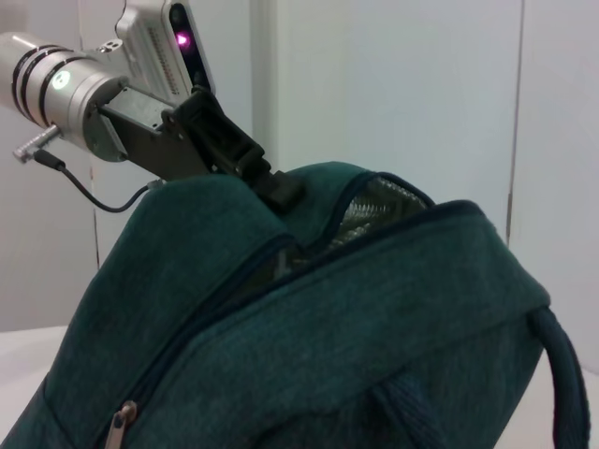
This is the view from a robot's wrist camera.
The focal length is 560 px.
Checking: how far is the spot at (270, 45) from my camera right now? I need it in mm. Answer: Maybe 1070 millimetres.
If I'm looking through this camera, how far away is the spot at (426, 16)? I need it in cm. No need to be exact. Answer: I'd say 64 centimetres.
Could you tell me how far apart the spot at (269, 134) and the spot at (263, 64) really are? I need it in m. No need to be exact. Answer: It's about 0.14 metres.
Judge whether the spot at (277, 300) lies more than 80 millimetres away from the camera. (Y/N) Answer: Y
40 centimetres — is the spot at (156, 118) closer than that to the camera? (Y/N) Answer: Y
